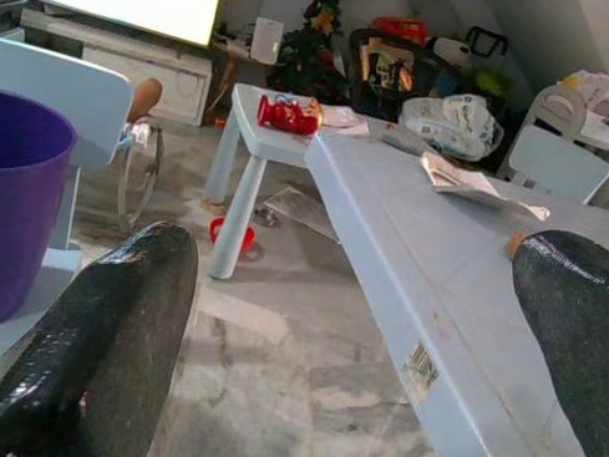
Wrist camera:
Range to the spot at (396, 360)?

348 mm

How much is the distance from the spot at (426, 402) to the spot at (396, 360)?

45 mm

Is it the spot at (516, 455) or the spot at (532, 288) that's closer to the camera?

The spot at (532, 288)

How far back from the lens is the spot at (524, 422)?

291 mm

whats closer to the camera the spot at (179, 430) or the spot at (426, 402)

The spot at (426, 402)

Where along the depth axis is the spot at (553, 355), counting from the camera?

90 mm

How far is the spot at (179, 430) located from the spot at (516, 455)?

919 mm

